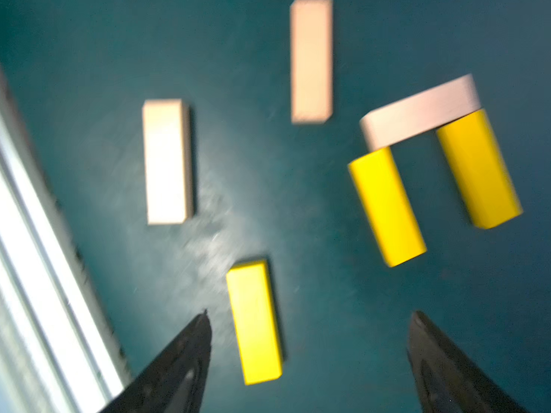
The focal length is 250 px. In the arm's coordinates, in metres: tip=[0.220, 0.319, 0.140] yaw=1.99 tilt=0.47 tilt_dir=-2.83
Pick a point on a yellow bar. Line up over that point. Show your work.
Yellow bar: pixel (249, 284)
Going straight down, the gripper lands at: (296, 257)
Gap right in the picture: about -0.039 m
Gap up in the picture: about -0.017 m
Picture right, in the arm's axes = (cos(yaw), sin(yaw)) = (cos(1.99), sin(1.99)) = (-0.407, 0.913)
Picture up, in the arm's axes = (-sin(yaw), cos(yaw)) = (-0.913, -0.407)
Move = gap right * picture right + gap up * picture up = -0.039 * (-0.407, 0.913) + (-0.017) * (-0.913, -0.407) = (0.031, -0.029) m
New position = tip + move = (0.220, 0.319) + (0.031, -0.029) = (0.251, 0.290) m
Distance to move = sqrt(0.031^2 + (-0.029)^2) = 0.042 m
Already lined up (within 0.02 m)? 0.042 >= 0.02, so no
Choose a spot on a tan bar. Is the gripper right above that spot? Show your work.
Tan bar: pixel (311, 9)
Going straight down, the gripper lands at: (296, 257)
Gap right in the picture: about 0.010 m
Gap up in the picture: about 0.197 m
Picture right, in the arm's axes = (cos(yaw), sin(yaw)) = (cos(1.99), sin(1.99)) = (-0.407, 0.913)
Picture up, in the arm's axes = (-sin(yaw), cos(yaw)) = (-0.913, -0.407)
Move = gap right * picture right + gap up * picture up = 0.010 * (-0.407, 0.913) + 0.197 * (-0.913, -0.407) = (-0.184, -0.071) m
New position = tip + move = (0.220, 0.319) + (-0.184, -0.071) = (0.036, 0.248) m
Distance to move = sqrt((-0.184)^2 + (-0.071)^2) = 0.197 m
Lined up (within 0.02 m)? 0.197 >= 0.02, so no
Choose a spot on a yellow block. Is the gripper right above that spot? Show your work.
Yellow block: pixel (373, 170)
Going straight down, the gripper lands at: (296, 257)
Gap right in the picture: about 0.064 m
Gap up in the picture: about 0.072 m
Picture right, in the arm's axes = (cos(yaw), sin(yaw)) = (cos(1.99), sin(1.99)) = (-0.407, 0.913)
Picture up, in the arm's axes = (-sin(yaw), cos(yaw)) = (-0.913, -0.407)
Move = gap right * picture right + gap up * picture up = 0.064 * (-0.407, 0.913) + 0.072 * (-0.913, -0.407) = (-0.092, 0.029) m
New position = tip + move = (0.220, 0.319) + (-0.092, 0.029) = (0.128, 0.348) m
Distance to move = sqrt((-0.092)^2 + 0.029^2) = 0.096 m
Lined up (within 0.02 m)? 0.096 >= 0.02, so no
